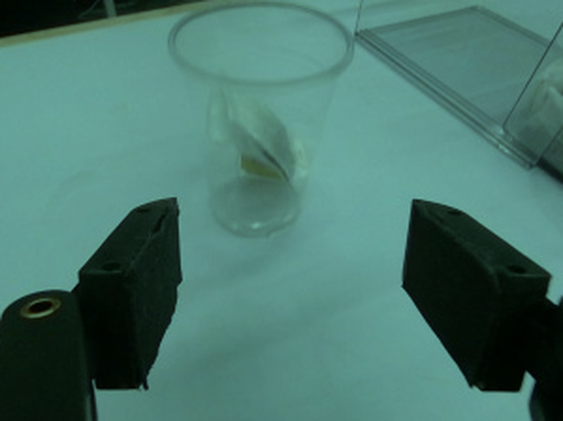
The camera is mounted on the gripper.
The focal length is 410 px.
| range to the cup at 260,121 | 14.7 cm |
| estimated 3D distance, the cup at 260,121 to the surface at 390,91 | 19.5 cm |
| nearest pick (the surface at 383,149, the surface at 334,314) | the surface at 334,314 |
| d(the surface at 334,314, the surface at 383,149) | 12.4 cm |
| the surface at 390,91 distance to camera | 31.1 cm |
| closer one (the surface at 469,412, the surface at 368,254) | the surface at 469,412 |
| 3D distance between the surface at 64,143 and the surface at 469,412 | 25.9 cm |
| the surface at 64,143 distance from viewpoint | 25.1 cm |
